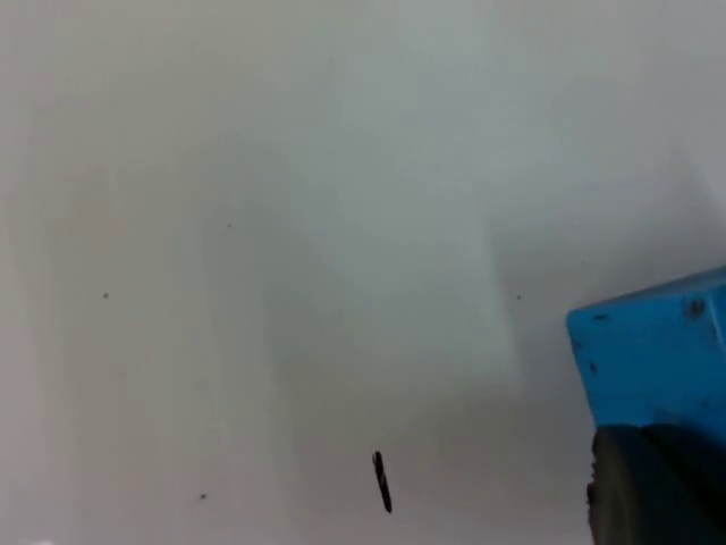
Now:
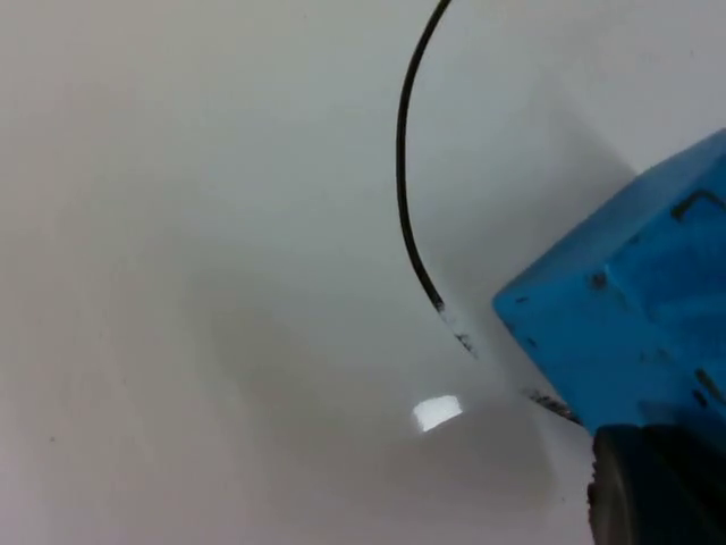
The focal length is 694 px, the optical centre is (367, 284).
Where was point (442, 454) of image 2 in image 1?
out of view
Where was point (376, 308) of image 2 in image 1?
out of view
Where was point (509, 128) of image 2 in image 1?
out of view
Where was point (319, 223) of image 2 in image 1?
out of view
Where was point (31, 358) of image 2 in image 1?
[505, 226]
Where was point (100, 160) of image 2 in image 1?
[586, 68]
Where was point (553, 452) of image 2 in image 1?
out of view
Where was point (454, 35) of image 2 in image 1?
out of view
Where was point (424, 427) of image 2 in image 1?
out of view
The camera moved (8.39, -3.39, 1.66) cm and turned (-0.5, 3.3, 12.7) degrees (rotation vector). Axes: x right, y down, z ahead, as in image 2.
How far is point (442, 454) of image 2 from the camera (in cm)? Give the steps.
Same point in image 1: out of view, so can't triangulate
Estimated depth ≈ 14.7 cm
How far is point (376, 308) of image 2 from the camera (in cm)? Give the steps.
Same point in image 1: out of view, so can't triangulate
Estimated depth ≈ 14.9 cm
